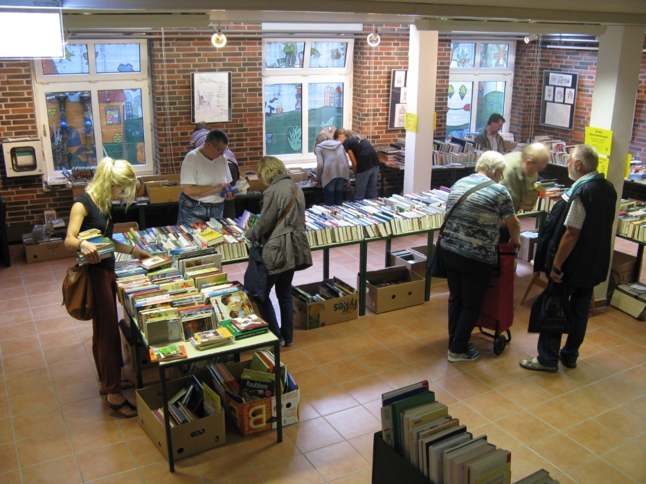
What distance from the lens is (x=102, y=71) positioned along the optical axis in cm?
859

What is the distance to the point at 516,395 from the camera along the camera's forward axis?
4871 mm

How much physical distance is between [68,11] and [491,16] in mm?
3276

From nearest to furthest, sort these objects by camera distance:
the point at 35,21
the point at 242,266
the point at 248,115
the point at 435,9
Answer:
1. the point at 35,21
2. the point at 435,9
3. the point at 242,266
4. the point at 248,115

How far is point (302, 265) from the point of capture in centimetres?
522

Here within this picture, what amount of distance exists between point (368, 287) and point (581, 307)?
6.66 feet

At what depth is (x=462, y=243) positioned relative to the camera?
4.91m

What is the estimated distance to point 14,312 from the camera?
20.6ft

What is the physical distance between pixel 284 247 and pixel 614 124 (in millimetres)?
3255

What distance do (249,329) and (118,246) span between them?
1369mm

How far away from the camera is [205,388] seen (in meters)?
4.27

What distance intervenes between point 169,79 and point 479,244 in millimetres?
5345

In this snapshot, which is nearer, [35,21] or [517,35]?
[35,21]

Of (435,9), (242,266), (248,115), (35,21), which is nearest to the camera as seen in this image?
(35,21)

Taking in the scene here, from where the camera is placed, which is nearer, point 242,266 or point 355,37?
point 242,266

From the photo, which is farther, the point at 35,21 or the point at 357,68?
the point at 357,68

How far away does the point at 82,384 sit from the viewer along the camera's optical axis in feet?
16.5

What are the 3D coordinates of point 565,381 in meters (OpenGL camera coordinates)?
(1.91, -1.10, -5.09)

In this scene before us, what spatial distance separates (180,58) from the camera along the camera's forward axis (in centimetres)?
855

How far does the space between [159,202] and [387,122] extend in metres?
3.89

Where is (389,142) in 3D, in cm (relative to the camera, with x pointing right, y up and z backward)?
(105, 158, -1023)

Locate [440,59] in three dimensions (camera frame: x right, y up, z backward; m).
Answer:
(1.83, 2.84, -10.08)

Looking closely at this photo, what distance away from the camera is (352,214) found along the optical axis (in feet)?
21.1
